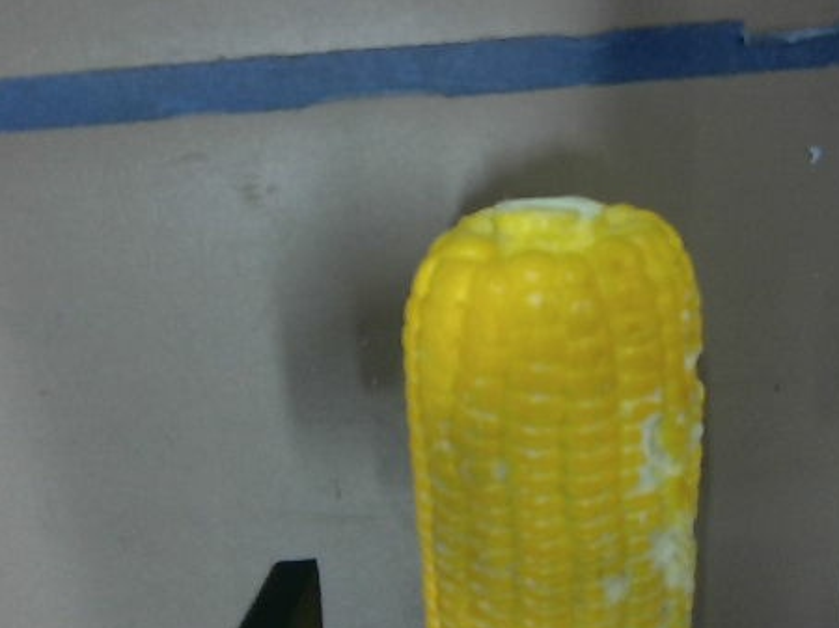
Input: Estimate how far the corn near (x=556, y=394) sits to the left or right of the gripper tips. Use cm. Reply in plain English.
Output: Best guess: 0.5 cm left.
